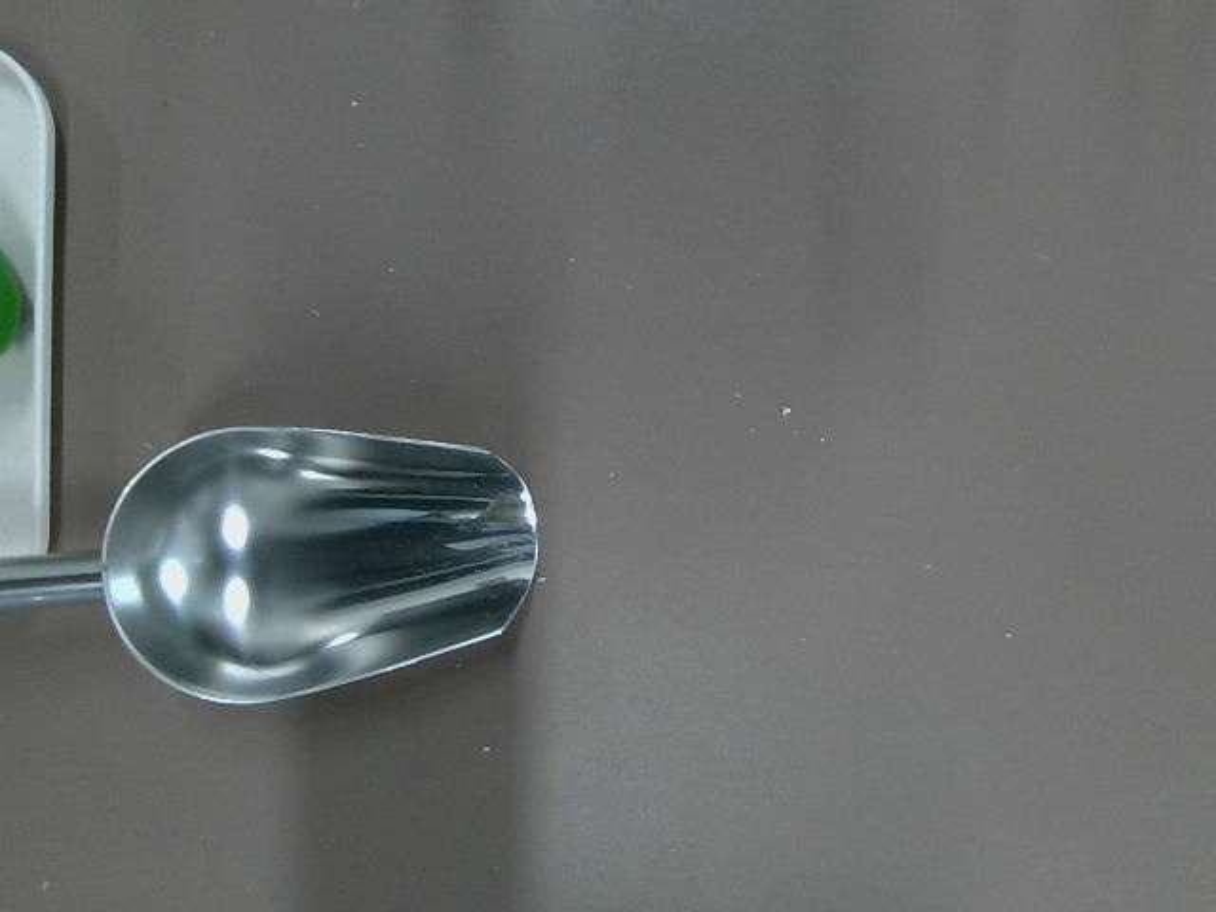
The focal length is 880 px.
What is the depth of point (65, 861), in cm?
35.8
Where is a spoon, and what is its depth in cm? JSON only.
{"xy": [276, 561], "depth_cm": 31.8}
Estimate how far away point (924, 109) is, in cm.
32.2
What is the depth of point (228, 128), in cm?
33.6
